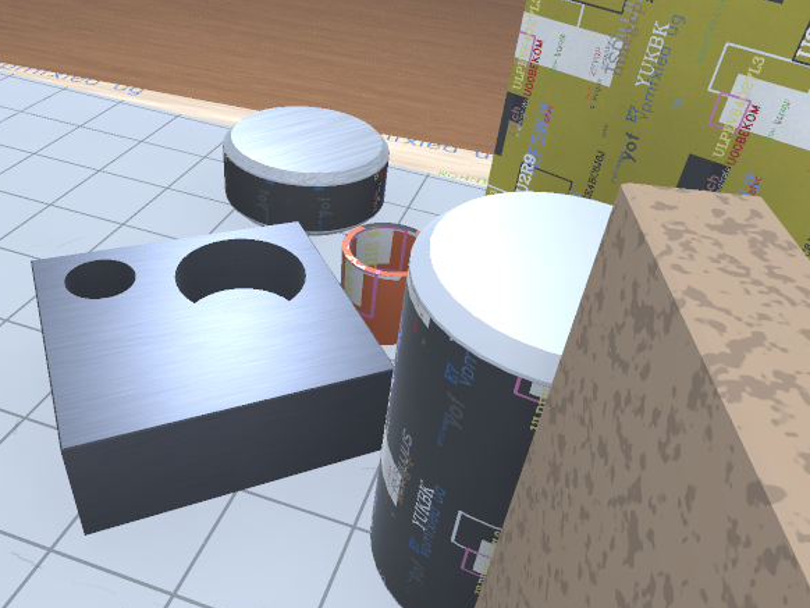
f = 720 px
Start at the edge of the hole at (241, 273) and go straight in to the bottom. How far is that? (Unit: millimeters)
24 millimetres
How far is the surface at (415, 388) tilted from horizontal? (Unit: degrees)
90 degrees
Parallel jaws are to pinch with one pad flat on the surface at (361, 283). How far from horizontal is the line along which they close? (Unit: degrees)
2 degrees
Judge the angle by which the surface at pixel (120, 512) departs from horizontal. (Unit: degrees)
90 degrees
